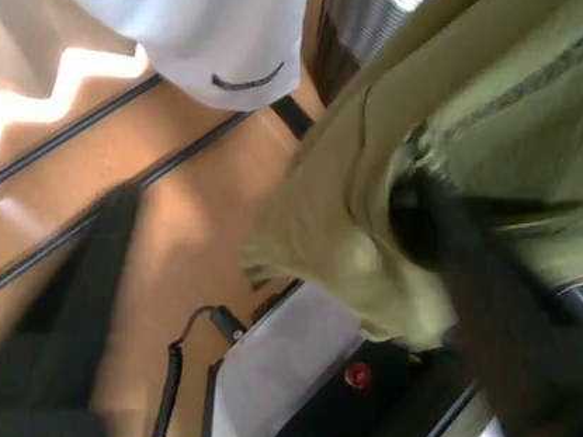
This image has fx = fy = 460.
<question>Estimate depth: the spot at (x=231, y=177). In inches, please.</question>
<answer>~34.1 inches.</answer>
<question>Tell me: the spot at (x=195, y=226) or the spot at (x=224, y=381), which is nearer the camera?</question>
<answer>The spot at (x=224, y=381).</answer>
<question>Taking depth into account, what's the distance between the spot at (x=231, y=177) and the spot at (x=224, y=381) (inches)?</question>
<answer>~17.1 inches.</answer>
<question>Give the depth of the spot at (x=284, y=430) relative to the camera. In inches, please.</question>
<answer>~20.7 inches.</answer>
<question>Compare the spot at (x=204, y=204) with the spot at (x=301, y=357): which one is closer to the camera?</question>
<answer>The spot at (x=301, y=357).</answer>
